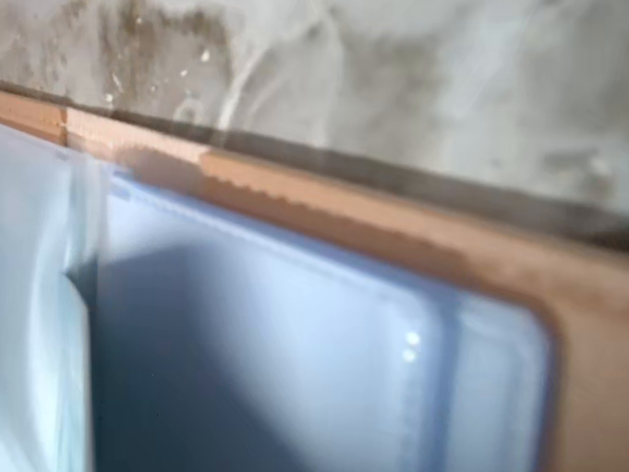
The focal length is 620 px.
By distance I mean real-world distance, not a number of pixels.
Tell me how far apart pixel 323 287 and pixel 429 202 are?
0.046ft

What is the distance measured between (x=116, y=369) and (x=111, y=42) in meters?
0.053

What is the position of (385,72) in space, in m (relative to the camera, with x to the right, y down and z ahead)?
(0.007, -0.017, 0.074)

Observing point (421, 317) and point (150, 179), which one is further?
point (150, 179)

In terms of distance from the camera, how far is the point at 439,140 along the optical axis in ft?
0.235

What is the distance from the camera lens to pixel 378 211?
0.245 feet

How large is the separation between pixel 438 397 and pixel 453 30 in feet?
0.110

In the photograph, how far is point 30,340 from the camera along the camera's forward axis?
0.407ft

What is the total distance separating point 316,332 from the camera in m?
0.078

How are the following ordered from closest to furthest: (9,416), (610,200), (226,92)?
1. (610,200)
2. (226,92)
3. (9,416)

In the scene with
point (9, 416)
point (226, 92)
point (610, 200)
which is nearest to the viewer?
point (610, 200)

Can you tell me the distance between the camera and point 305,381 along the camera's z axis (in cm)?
7.9

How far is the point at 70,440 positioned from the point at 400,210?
7.5 cm

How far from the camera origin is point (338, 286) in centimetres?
7.5

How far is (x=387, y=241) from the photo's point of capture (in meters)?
0.074

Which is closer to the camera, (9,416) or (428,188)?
(428,188)

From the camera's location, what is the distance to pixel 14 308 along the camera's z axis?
0.129 meters

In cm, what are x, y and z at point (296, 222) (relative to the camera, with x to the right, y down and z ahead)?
(-0.3, -0.2, 8.1)

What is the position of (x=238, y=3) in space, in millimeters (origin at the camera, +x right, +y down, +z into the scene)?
(-10, -30, 85)

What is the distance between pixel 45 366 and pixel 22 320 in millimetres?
13

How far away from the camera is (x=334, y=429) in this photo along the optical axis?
3.06 inches

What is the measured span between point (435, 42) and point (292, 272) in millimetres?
28
